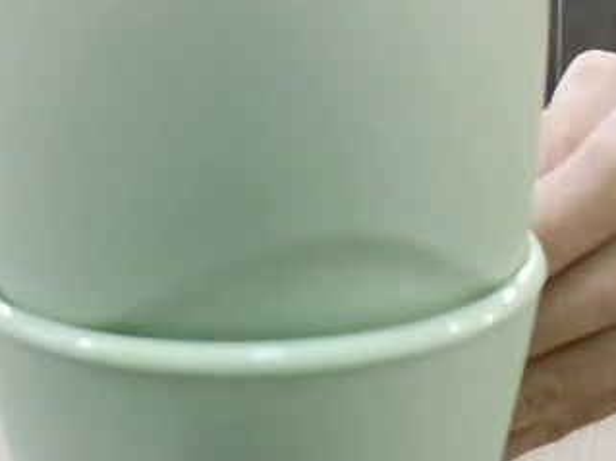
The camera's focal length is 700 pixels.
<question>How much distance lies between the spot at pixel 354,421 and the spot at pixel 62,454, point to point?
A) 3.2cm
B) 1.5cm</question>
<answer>A)</answer>
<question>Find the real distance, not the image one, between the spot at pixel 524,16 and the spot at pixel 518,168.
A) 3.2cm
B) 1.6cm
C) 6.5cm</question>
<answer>B)</answer>
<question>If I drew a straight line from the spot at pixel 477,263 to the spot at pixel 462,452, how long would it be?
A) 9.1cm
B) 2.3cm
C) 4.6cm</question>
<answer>B)</answer>
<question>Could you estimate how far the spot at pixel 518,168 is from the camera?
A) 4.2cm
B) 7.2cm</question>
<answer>B)</answer>
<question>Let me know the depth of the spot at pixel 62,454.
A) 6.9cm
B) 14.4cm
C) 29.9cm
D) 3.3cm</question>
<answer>A)</answer>
